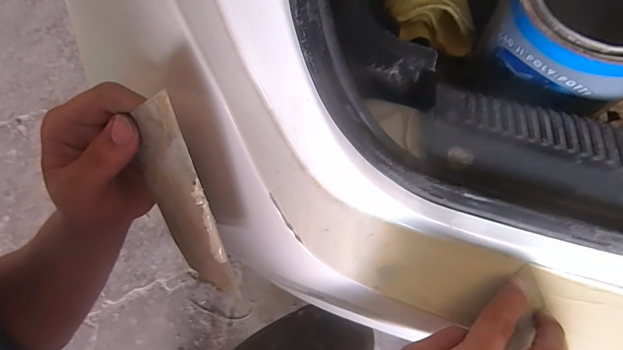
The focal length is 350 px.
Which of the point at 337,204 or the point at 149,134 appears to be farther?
the point at 337,204

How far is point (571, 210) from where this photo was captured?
0.26 meters

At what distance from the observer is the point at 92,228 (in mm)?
259

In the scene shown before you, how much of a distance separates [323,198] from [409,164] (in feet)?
0.24

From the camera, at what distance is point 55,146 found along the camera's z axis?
22.0cm

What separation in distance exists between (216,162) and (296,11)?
0.13 meters

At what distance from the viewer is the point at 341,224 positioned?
11.20 inches

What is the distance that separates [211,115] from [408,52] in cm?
15.4

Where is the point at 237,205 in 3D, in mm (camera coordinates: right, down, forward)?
(-59, 24, 280)

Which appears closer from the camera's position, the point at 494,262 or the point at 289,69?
the point at 289,69

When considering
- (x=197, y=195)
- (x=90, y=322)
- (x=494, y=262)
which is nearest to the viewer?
(x=197, y=195)

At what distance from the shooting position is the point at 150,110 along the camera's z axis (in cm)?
18.6

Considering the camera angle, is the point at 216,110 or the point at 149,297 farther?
the point at 149,297

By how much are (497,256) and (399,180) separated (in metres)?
0.10

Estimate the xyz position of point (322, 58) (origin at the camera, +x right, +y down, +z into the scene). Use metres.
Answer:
(0.007, -0.075, 0.227)

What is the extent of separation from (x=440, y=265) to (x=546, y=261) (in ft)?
0.25

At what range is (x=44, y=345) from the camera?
36.2cm

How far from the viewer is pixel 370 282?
278 mm

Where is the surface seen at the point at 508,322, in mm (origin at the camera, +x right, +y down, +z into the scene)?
(127, 95, 227)

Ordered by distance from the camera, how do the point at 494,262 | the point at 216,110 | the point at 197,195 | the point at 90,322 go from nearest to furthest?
1. the point at 197,195
2. the point at 216,110
3. the point at 494,262
4. the point at 90,322

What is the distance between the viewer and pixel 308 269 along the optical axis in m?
0.29

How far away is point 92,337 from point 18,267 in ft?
1.84

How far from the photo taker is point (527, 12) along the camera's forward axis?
292 mm
